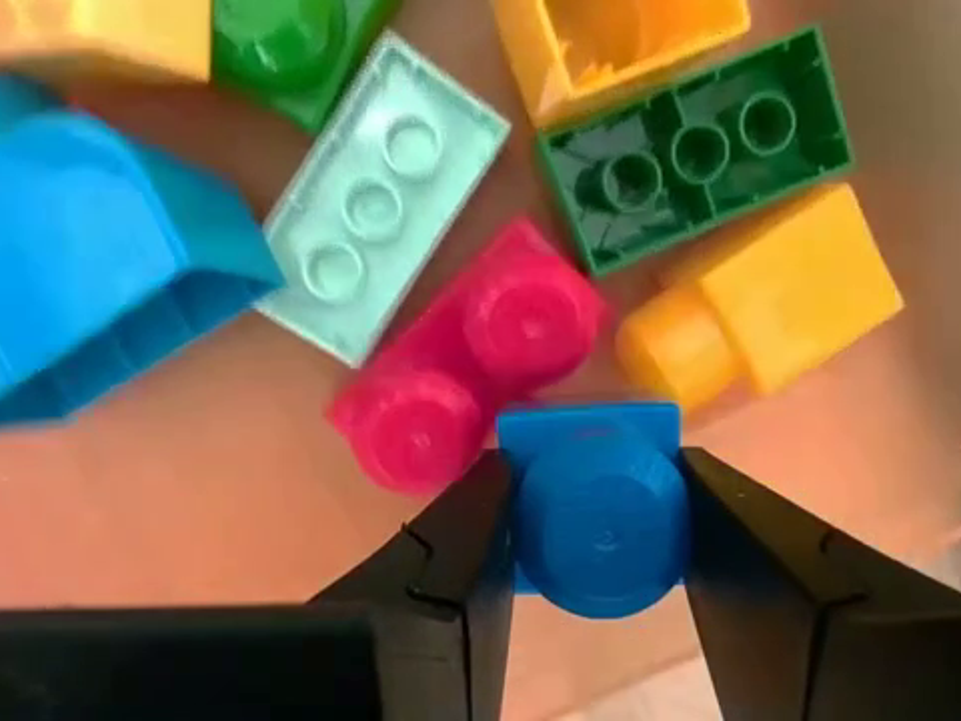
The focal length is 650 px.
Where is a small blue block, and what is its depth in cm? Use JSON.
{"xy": [591, 509], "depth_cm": 9.0}
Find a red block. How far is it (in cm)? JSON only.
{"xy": [467, 371], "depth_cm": 13.7}
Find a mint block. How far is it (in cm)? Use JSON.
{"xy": [377, 191], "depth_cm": 13.7}
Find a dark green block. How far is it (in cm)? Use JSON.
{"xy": [717, 149], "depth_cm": 13.7}
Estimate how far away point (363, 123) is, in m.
0.13
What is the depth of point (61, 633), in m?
0.04
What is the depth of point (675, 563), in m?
0.09
